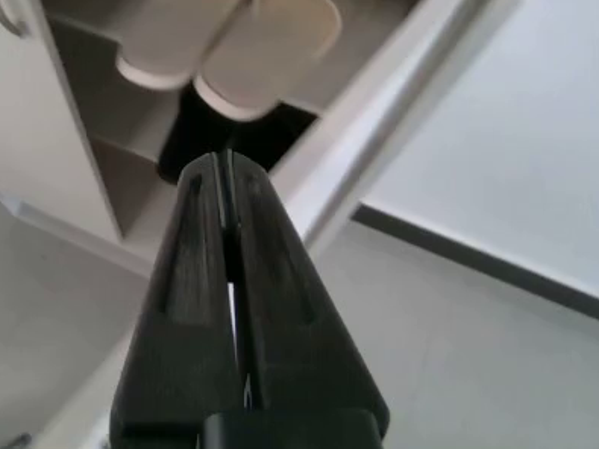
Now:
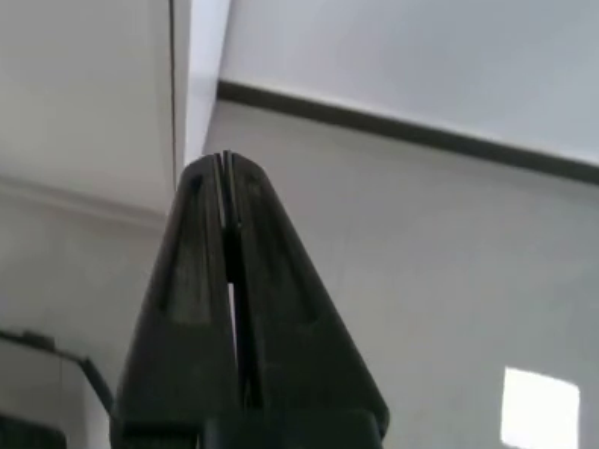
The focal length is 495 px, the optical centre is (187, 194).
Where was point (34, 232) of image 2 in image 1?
[118, 298]
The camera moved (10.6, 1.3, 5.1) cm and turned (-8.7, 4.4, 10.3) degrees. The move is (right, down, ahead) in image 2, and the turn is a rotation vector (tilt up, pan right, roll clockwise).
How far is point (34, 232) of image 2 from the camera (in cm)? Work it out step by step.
Match in image 1: (118, 298)
Lens distortion: small
Without the rotation = (118, 298) rotated by (8.7, -4.4, -10.3) degrees = (94, 236)
Disparity in x = 94 - 34 = 60 px
Pixels from centre = 94 - 187 = -93 px
Depth = (focal length · move right - pixels from centre · move ahead) / disparity = (495 · 10.6 - (-93) · 5.1) / 60 = (5247 - (-474.3)) / 60 = 5721.3 / 60 = 95.4 cm
